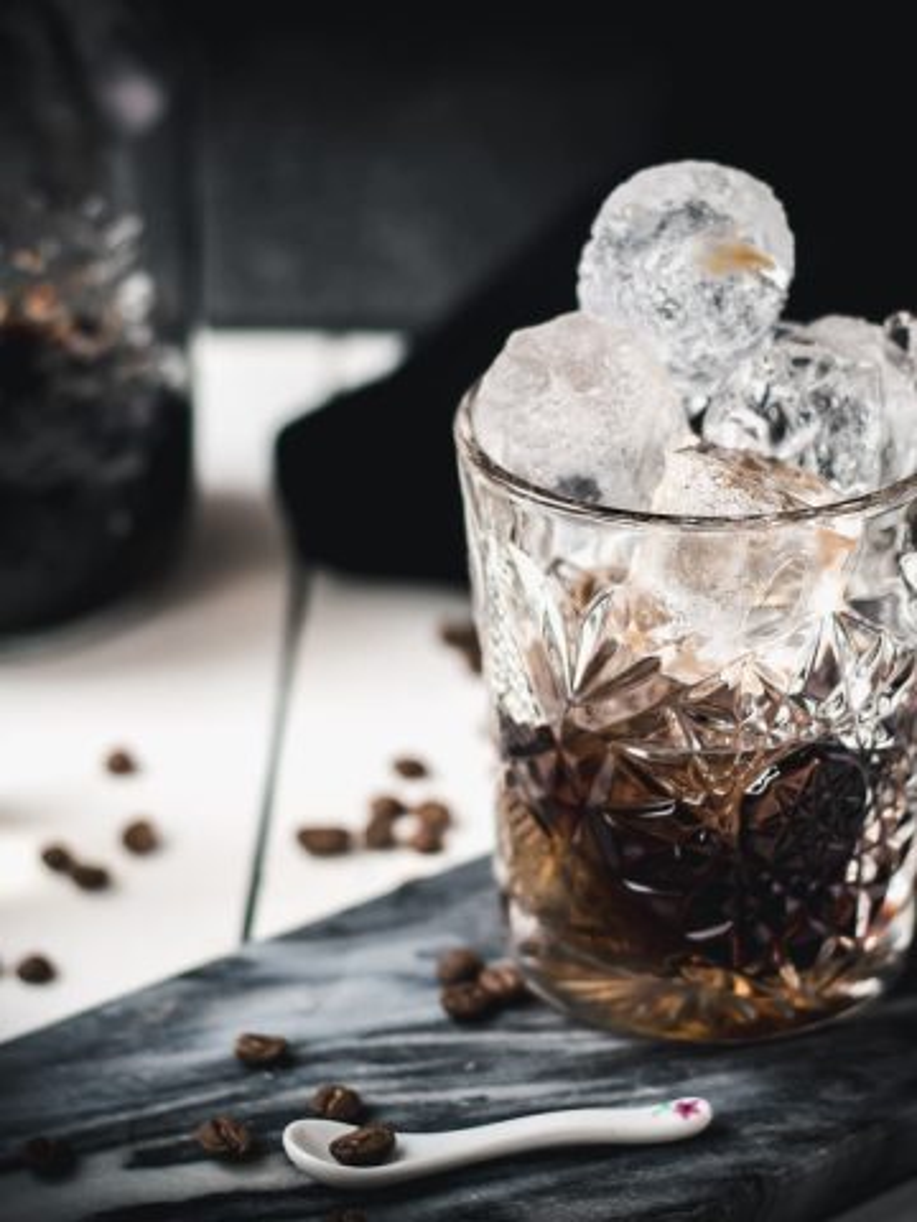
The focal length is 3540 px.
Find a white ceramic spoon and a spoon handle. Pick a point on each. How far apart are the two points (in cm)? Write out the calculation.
White ceramic spoon: at (487, 1141), depth: about 74.0 cm
Spoon handle: at (584, 1129), depth: about 74.1 cm
Offset across the image: about 2.0 cm
Depth offset = 74.1 - 74.0 = 0.1 cm
Total distance = sqrt(offset across the image^2 + depth offset^2) = sqrt(2.0^2 + 0.1^2) = 2.0 cm
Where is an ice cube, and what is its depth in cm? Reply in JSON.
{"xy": [691, 266], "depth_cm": 74.6}
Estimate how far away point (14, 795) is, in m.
0.90
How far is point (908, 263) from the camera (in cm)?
99.8
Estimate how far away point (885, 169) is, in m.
1.02
